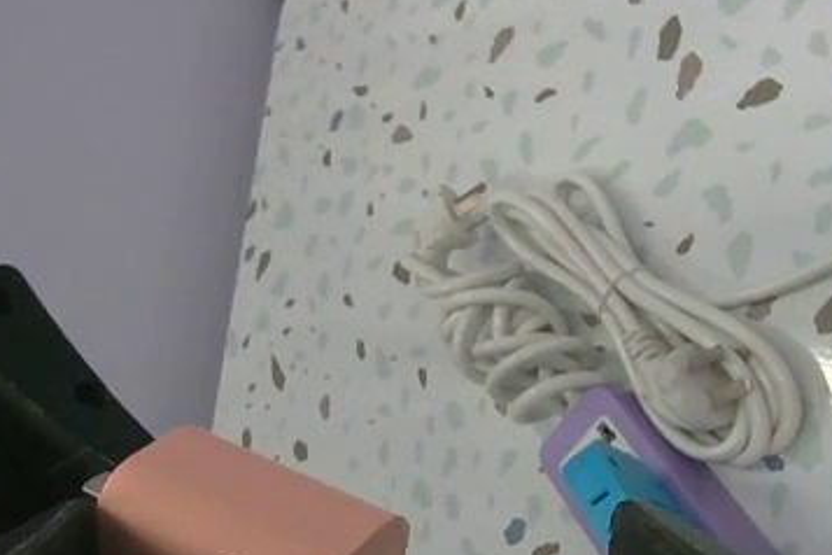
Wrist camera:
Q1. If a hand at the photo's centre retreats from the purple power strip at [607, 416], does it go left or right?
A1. left

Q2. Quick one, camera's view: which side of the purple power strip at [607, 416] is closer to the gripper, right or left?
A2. left

